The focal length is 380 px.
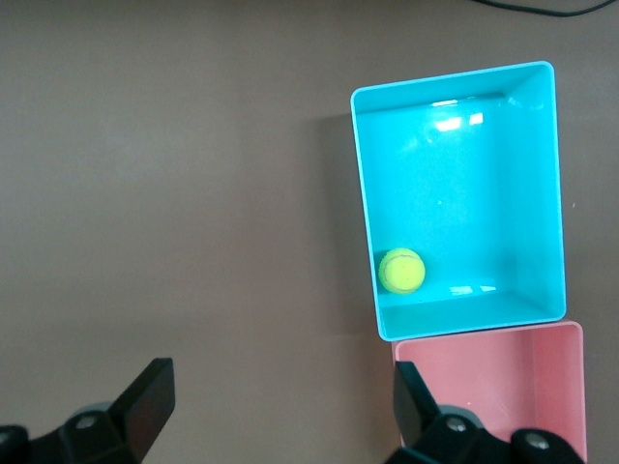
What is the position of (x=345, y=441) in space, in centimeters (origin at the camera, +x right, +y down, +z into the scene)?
(5.6, 34.3, 61.3)

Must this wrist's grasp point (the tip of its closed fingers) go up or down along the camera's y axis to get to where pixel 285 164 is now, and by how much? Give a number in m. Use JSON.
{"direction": "up", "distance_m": 0.161}

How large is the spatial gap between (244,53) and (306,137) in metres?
0.147

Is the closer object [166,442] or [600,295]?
[600,295]

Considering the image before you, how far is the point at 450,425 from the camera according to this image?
0.104 meters

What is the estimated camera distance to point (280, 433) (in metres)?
0.615

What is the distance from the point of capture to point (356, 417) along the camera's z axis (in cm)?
60.6

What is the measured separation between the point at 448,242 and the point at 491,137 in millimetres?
162

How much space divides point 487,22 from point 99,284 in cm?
69.3

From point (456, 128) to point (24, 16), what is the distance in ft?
2.092

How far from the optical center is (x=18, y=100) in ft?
1.801

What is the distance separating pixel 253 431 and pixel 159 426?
1.791ft

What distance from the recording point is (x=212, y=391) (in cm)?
60.7

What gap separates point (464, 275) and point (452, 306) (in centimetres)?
5.5

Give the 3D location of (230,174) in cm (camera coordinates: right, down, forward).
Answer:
(-12.1, -8.8, 55.5)

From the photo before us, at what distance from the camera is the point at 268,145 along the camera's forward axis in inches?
21.55

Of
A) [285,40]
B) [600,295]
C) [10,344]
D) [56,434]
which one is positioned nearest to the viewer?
[56,434]

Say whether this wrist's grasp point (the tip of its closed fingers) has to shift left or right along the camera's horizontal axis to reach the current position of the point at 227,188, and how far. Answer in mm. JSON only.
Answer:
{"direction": "left", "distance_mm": 115}

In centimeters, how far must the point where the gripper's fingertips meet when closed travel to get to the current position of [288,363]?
45.8

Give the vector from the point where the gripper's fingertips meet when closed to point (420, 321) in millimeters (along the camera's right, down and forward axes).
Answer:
(160, 62, 352)

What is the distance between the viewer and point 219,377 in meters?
0.603

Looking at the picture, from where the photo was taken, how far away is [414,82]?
1.425ft

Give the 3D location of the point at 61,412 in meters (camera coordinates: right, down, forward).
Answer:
(-0.417, 0.298, 0.618)

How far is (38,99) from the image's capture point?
0.548 meters

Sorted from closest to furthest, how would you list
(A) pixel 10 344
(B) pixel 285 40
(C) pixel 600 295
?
(B) pixel 285 40
(C) pixel 600 295
(A) pixel 10 344

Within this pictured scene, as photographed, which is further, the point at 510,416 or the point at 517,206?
the point at 510,416

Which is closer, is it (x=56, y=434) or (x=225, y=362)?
(x=56, y=434)
